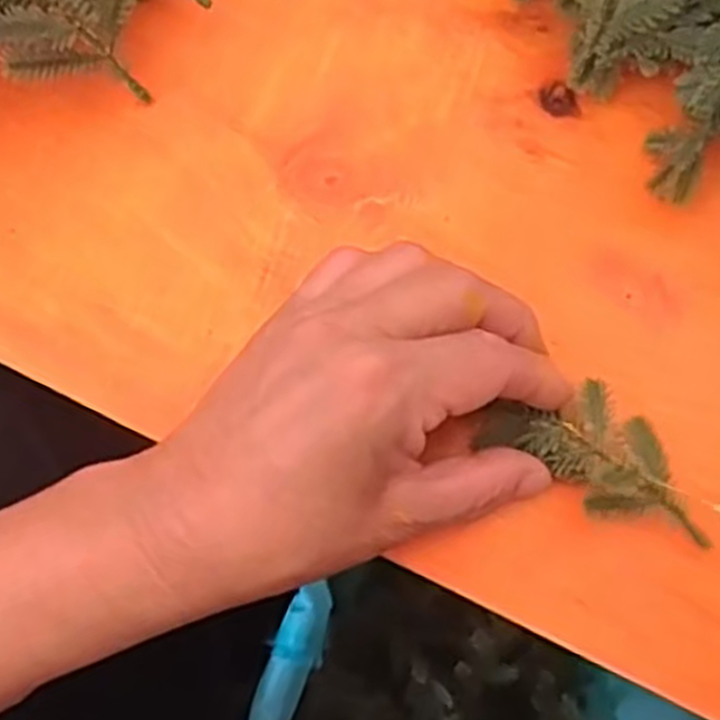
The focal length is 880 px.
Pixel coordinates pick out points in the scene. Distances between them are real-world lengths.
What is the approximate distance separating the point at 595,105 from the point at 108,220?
189mm

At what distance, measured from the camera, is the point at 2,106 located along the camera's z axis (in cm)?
34.0

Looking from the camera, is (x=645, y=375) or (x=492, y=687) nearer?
(x=645, y=375)

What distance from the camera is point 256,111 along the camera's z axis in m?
0.34

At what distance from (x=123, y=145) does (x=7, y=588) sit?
17.1 cm

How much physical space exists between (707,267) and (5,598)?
0.26 m

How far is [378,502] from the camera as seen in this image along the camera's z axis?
0.26 m

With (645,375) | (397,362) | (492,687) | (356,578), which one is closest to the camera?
(397,362)

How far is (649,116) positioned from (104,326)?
217 mm

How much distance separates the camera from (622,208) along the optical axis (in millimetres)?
323

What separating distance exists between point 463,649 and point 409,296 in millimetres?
439

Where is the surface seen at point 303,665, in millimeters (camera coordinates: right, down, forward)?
(-39, 207, 600)

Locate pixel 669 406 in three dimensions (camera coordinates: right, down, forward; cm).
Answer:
(10.8, 1.6, 31.0)

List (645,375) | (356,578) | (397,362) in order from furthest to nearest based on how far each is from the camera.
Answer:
1. (356,578)
2. (645,375)
3. (397,362)

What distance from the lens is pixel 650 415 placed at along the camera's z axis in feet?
1.01

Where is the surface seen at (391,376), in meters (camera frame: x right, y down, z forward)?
(0.009, 0.005, 0.243)

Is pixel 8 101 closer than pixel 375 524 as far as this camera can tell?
No

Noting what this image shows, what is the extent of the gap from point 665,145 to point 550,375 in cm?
10.8

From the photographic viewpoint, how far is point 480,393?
10.21 inches

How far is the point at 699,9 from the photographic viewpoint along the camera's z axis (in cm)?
30.1

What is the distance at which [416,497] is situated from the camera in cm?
26.7

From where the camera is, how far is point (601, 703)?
0.65m

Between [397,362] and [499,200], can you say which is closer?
[397,362]
